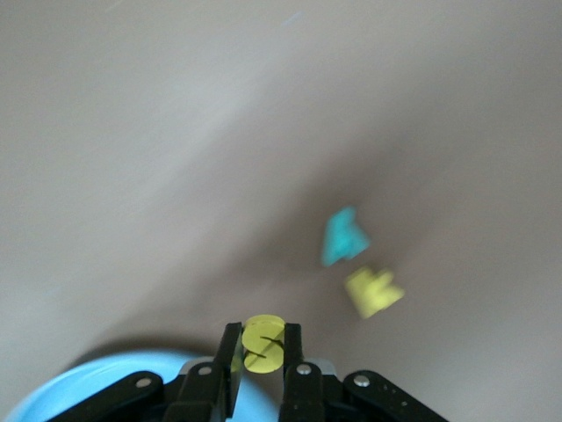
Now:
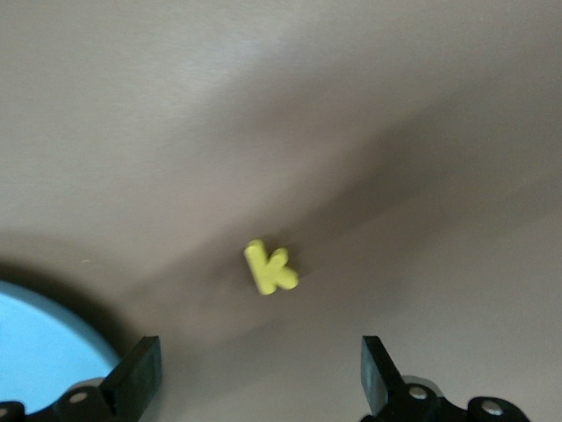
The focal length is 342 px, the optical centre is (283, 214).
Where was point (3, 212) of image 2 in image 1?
[155, 293]
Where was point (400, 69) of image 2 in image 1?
[442, 118]
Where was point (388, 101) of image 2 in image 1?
[438, 142]
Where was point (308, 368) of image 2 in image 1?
[419, 372]
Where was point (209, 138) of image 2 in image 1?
[312, 198]
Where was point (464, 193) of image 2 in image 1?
[509, 196]
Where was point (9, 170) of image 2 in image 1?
[159, 257]
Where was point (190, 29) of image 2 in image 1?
[290, 123]
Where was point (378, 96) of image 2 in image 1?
[431, 140]
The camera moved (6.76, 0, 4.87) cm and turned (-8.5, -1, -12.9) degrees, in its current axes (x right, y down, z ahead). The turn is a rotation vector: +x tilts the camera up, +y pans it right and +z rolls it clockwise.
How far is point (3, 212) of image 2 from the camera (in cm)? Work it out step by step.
Match in image 1: (155, 293)
Lens distortion: small
Without the rotation = (155, 293) rotated by (8.5, 1, 12.9) degrees = (155, 212)
Disparity in x = 155 - 3 = 152 px
Pixels from centre = 155 - 283 = -128 px
Depth = (focal length · move right - pixels from centre · move ahead) / disparity = (342 · 6.76 - (-128) · 4.87) / 152 = (2311.92 - (-623.36)) / 152 = 2935.28 / 152 = 19.3 cm
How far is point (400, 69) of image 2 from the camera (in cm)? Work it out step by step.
Match in image 1: (442, 118)
Lens distortion: small
Without the rotation = (442, 118) rotated by (8.5, 1, 12.9) degrees = (481, 102)
Disparity in x = 481 - 400 = 81 px
Pixels from centre = 481 - 283 = 198 px
Depth = (focal length · move right - pixels from centre · move ahead) / disparity = (342 · 6.76 - 198 · 4.87) / 81 = (2311.92 - 964.26) / 81 = 1347.66 / 81 = 16.6 cm
